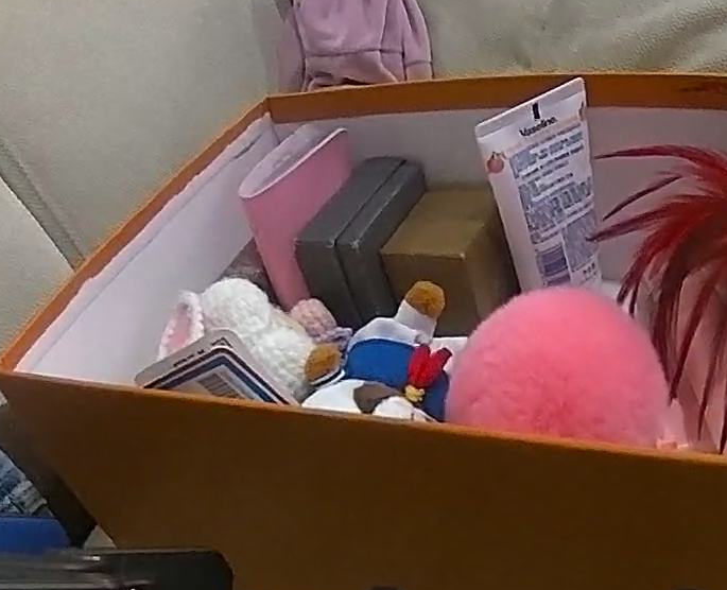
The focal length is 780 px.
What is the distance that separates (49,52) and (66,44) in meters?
0.016

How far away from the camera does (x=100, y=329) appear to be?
0.317 m

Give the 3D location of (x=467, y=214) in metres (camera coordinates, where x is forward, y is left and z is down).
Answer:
(0.375, -0.049, -0.038)

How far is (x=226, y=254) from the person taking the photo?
1.294 feet

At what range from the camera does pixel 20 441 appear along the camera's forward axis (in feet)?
1.179

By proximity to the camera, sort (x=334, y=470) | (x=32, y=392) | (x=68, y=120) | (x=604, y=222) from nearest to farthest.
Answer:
(x=334, y=470) → (x=32, y=392) → (x=604, y=222) → (x=68, y=120)

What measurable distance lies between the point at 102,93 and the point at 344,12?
0.183 meters

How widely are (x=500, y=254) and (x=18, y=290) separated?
293mm

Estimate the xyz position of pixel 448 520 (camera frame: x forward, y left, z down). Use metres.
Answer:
(0.210, -0.022, 0.062)

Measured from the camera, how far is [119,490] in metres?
0.284

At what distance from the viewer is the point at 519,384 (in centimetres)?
28.5

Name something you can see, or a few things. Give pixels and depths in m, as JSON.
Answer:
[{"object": "orange box", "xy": [489, 541], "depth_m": 0.210}, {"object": "white cream tube", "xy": [548, 186], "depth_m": 0.348}, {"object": "small doll", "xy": [383, 366], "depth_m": 0.314}, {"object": "pink pompom", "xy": [558, 366], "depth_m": 0.285}]

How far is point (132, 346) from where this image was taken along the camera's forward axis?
13.06 inches

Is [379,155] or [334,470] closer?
[334,470]

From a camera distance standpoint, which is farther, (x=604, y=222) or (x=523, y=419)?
(x=604, y=222)

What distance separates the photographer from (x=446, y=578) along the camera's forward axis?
9.15 inches

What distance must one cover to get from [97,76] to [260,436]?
406 millimetres

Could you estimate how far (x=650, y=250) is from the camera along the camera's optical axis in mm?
311
